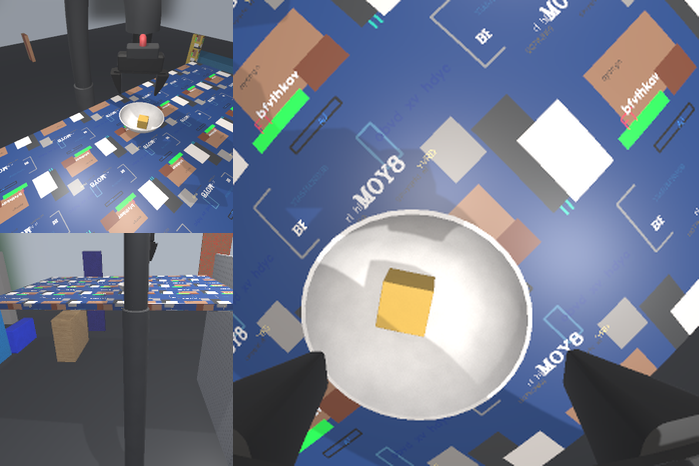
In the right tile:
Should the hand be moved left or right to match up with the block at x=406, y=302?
left
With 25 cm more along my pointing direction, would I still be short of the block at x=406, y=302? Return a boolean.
false
